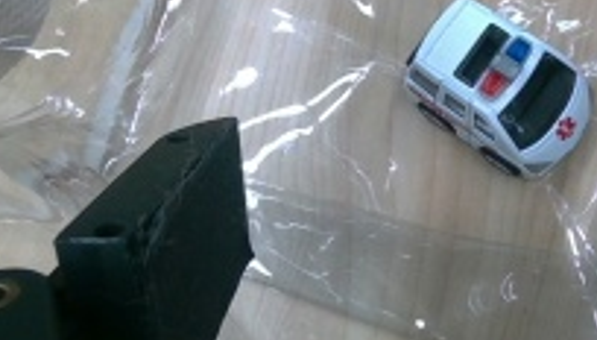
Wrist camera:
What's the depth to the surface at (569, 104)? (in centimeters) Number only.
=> 19.6
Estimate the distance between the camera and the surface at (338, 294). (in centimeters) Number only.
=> 23.7
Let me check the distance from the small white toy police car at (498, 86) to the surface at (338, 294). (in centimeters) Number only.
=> 9.8
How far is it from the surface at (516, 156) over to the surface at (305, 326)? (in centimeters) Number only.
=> 10.1
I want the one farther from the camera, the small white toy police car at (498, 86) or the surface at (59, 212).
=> surface at (59, 212)
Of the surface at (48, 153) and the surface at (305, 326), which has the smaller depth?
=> surface at (305, 326)
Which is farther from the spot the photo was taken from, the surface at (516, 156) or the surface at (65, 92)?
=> surface at (65, 92)
